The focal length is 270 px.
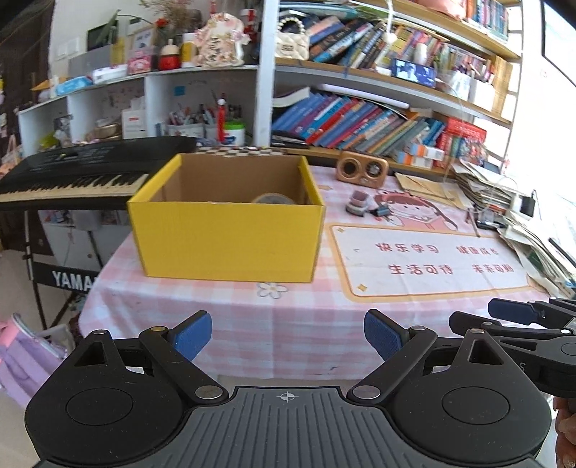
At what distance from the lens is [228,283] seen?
35.7 cm

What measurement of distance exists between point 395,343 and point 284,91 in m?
1.051

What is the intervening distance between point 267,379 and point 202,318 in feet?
1.235

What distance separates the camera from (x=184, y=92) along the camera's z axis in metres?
0.921

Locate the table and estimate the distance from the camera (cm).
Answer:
[288, 324], 34.7 cm

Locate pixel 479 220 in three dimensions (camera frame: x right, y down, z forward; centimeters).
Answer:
(53.2, -8.0, 61.3)

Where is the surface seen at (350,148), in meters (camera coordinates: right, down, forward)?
(0.214, -0.350, 0.880)

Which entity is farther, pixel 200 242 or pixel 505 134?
pixel 505 134

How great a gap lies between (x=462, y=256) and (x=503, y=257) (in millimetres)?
149

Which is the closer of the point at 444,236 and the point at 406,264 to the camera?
the point at 406,264

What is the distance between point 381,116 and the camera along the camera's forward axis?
2.656 feet

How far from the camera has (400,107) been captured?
2.562ft

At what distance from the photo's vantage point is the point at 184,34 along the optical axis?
607mm

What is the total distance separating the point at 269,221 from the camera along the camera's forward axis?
308 mm

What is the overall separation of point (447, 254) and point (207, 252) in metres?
0.439

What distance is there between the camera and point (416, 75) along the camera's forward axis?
66.4 cm

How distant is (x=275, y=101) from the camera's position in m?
0.744

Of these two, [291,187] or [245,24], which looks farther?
[245,24]

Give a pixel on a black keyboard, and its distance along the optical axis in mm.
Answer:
[82, 168], 627 mm
